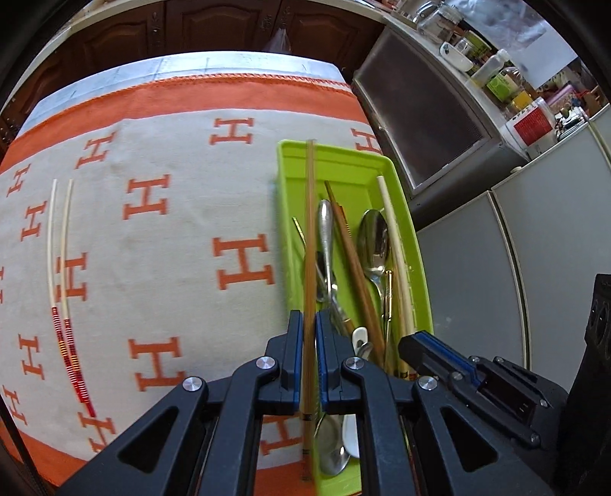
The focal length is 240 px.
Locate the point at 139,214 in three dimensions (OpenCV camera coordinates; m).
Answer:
(-0.149, -0.040, 0.172)

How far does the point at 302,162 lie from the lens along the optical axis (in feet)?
0.672

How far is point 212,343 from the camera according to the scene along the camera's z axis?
0.165m

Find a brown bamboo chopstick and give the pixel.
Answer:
(310, 229)

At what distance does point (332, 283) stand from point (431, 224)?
533mm

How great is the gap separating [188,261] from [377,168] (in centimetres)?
20.3

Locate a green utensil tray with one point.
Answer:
(290,214)

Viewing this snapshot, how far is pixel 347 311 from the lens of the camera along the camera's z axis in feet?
0.659

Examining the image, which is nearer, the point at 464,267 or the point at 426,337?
the point at 426,337

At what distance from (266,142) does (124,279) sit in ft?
0.645

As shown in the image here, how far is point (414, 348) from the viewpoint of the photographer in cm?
12.9

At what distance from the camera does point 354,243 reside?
8.76 inches

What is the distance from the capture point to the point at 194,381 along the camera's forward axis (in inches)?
2.68

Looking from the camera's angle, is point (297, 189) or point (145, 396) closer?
point (145, 396)

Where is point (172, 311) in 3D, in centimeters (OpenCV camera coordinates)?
(-10.4, 4.2, 16.2)

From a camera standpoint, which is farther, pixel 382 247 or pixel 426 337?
pixel 382 247

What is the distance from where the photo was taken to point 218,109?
22.8 cm

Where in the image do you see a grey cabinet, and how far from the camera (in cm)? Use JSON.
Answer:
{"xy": [420, 115], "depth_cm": 51.2}

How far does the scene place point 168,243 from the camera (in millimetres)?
175

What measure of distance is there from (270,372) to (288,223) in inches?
4.17
